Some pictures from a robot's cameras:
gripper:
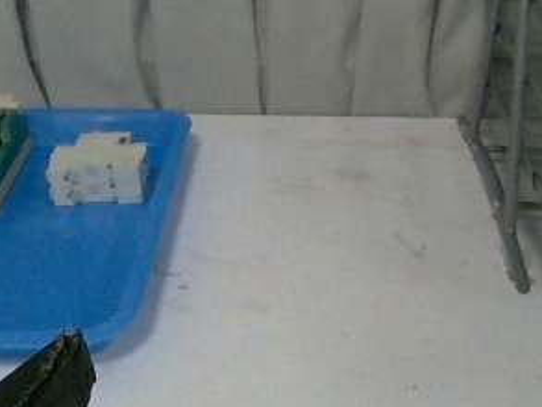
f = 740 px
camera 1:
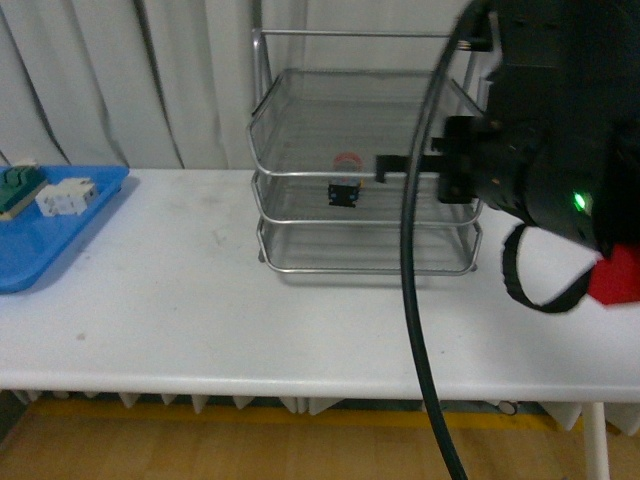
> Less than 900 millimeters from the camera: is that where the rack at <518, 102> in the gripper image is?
Yep
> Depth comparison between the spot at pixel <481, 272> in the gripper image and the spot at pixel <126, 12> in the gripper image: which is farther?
The spot at pixel <126, 12> in the gripper image
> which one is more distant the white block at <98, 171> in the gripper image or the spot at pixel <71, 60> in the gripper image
The spot at pixel <71, 60> in the gripper image
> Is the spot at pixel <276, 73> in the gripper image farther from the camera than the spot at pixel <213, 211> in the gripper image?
Yep
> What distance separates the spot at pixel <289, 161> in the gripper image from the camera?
694 millimeters
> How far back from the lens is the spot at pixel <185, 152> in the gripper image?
711 millimeters
